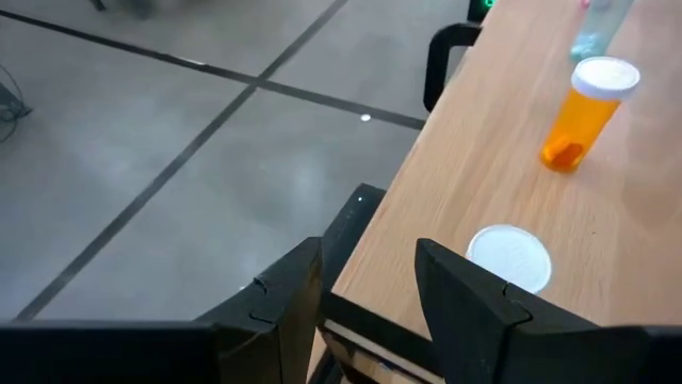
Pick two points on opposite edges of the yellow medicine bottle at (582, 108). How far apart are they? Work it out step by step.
True size ≈ 6.4 cm
Opposite edges: (543, 161), (619, 59)
Size in the image = √((619 - 543)² + (161 - 59)²) = 127 px
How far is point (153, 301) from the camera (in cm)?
128.4
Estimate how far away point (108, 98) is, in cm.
208.9
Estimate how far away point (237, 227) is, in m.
1.431
